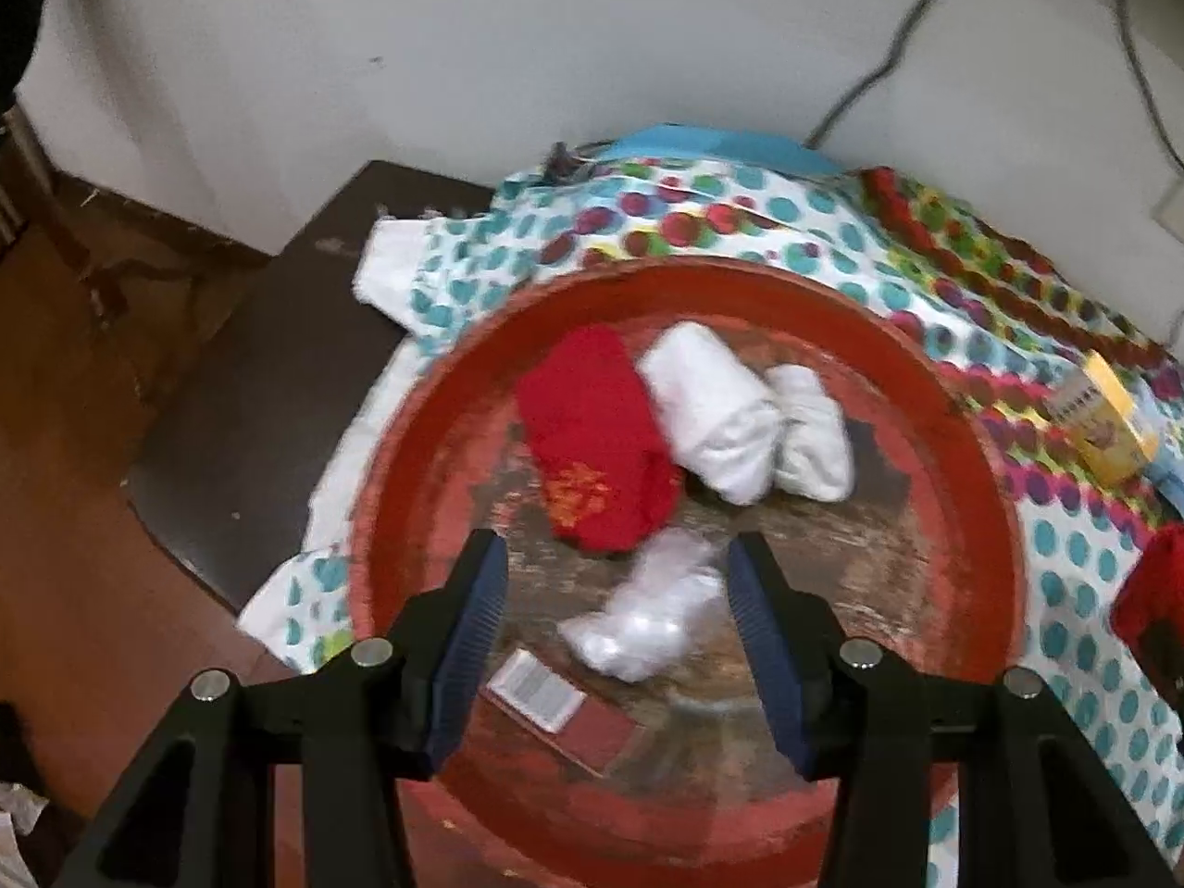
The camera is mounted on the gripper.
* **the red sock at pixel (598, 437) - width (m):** 0.062
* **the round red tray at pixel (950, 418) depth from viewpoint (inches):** 10.9
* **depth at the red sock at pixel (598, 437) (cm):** 24.3
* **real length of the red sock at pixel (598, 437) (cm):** 9.9
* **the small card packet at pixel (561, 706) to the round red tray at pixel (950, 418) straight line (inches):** 9.7
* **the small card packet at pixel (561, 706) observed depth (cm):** 20.0
